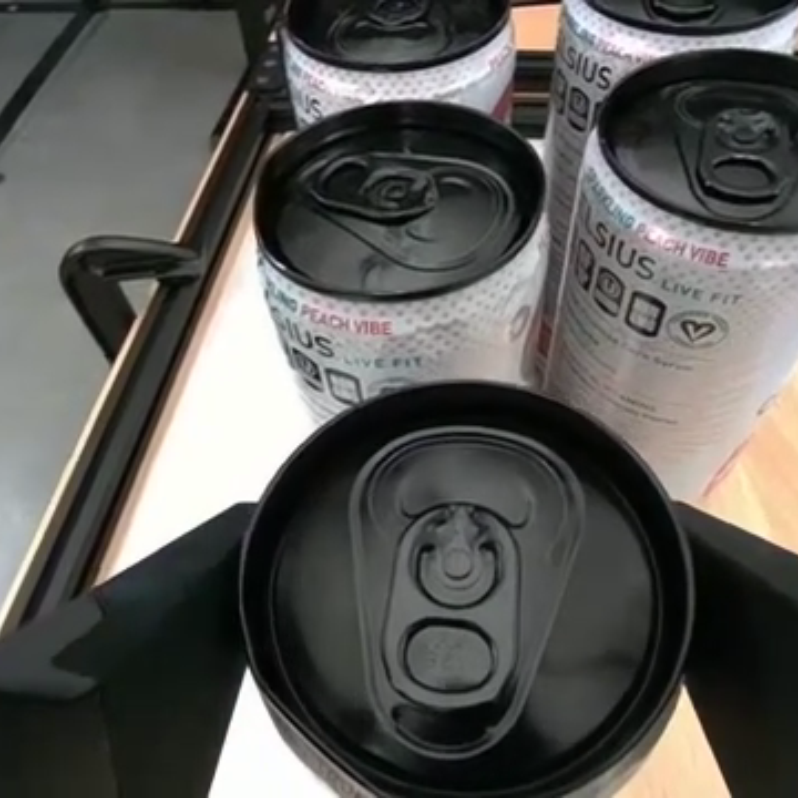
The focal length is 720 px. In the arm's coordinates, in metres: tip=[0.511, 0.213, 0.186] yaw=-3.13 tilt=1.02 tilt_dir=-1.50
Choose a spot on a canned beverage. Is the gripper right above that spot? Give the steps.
Canned beverage: at (464, 581)
Spot straight below the gripper: (447, 531)
Offset right in the image ≈ 0.002 m
Offset up in the image ≈ -0.018 m
Image right, in the arm's axes = (cos(yaw), sin(yaw)) = (cos(-3.13), sin(-3.13)) = (-1.000, -0.012)
Image up, in the arm's axes = (-sin(yaw), cos(yaw)) = (0.012, -1.000)
Move = offset right × image right + offset up × image up = 0.002 × (-1.000, -0.012) + (-0.018) × (0.012, -1.000) = (-0.002, 0.018) m
New position = tip + move = (0.511, 0.213) + (-0.002, 0.018) = (0.509, 0.231) m
Length of the move = √((-0.002)² + 0.018²) = 0.018 m
Lined up (within 0.02 m)? 0.018 < 0.02, so yes
